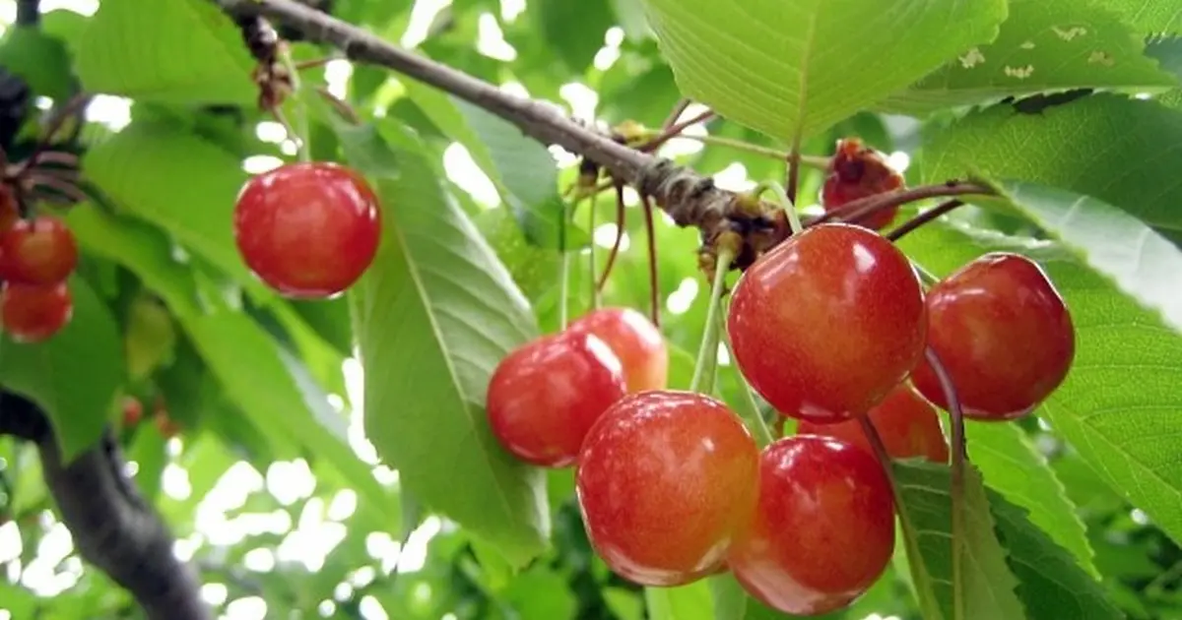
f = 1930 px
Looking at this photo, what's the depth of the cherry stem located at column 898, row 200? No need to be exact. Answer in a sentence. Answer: The cherry stem located at column 898, row 200 lies at roughly 233 mm from the camera.
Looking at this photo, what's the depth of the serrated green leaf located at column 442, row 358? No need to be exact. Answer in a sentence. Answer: The serrated green leaf located at column 442, row 358 lies at roughly 297 mm from the camera.
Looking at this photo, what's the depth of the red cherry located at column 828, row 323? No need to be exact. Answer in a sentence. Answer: The red cherry located at column 828, row 323 lies at roughly 213 mm from the camera.
